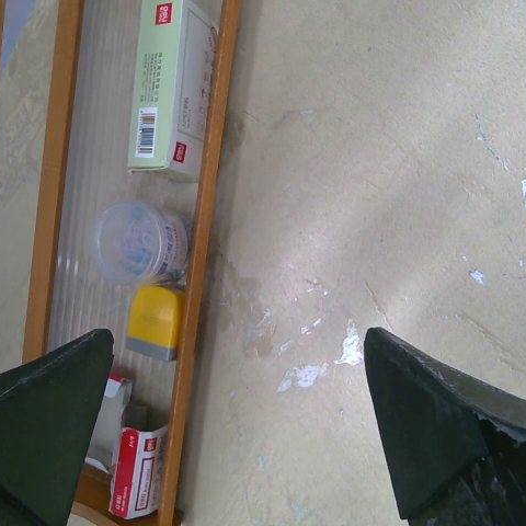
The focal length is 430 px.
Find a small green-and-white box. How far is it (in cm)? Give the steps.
Location: (175, 49)
Edge pixels: (135, 84), (208, 92)
Size in pixels = sqrt((208 - 135)^2 + (92 - 84)^2) = 73 px
True size: about 4.9 cm
Distance from the camera = focal length * true size / size in pixels = 430 * 4.9 / 73 = 28.9 cm
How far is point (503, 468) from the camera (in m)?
0.065
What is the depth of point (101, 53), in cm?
37.8
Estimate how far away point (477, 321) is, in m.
0.242
